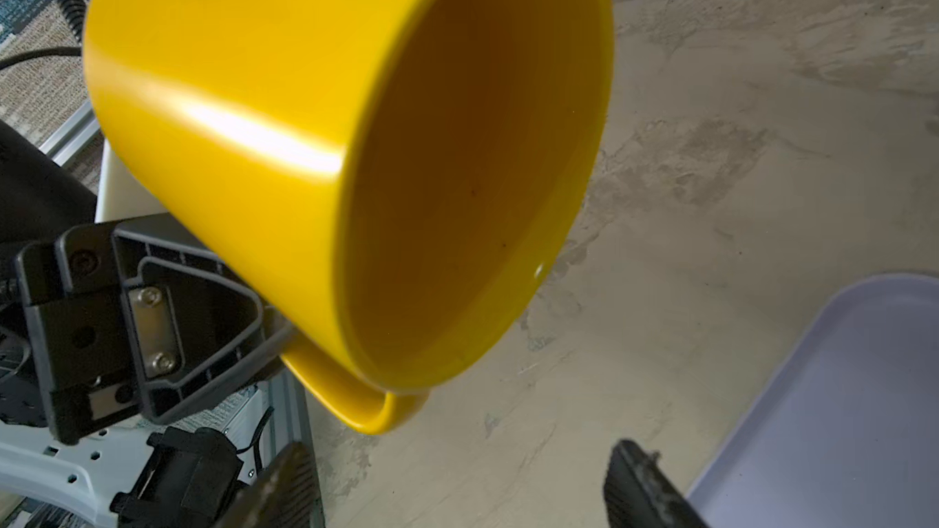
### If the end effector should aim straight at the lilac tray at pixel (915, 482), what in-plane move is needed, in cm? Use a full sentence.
The end effector points straight at the lilac tray after shifting 19.3 cm to the right and 9.7 cm down.

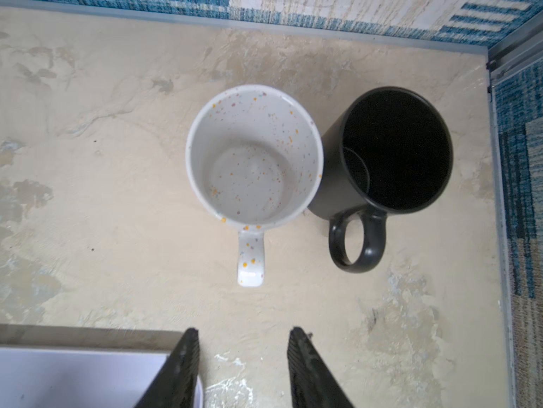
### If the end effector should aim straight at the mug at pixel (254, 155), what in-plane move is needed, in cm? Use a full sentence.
The end effector points straight at the mug at pixel (254, 155) after shifting 1.3 cm to the right and 2.2 cm up.

